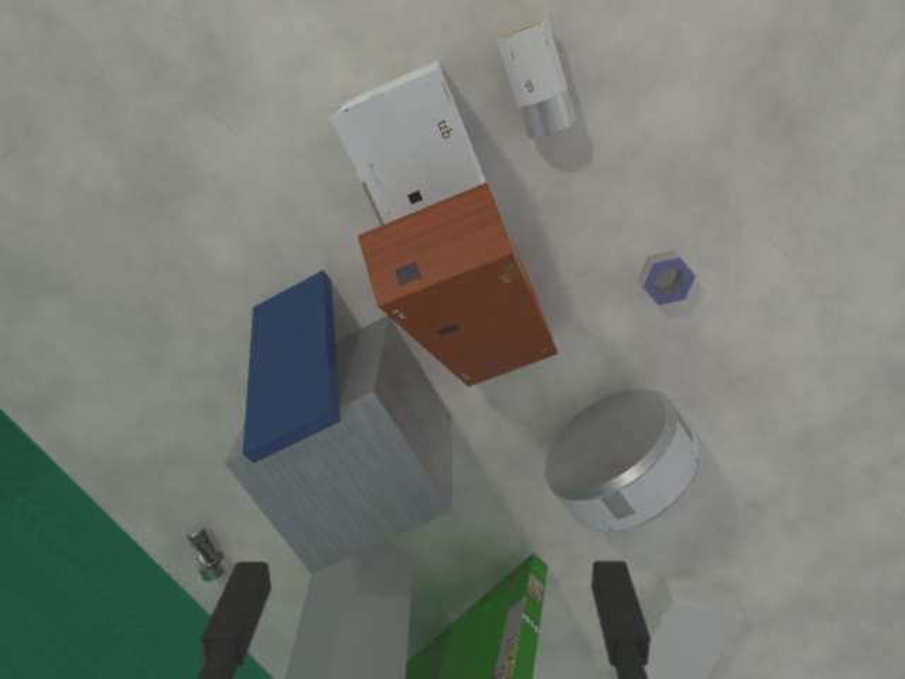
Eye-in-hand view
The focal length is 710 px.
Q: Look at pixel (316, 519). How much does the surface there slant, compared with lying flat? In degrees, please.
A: 0°
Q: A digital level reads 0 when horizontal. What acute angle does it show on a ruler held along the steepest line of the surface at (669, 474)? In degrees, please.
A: 31°
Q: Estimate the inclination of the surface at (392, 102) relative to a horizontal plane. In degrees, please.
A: 0°
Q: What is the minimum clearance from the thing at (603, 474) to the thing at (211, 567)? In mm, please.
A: 229 mm
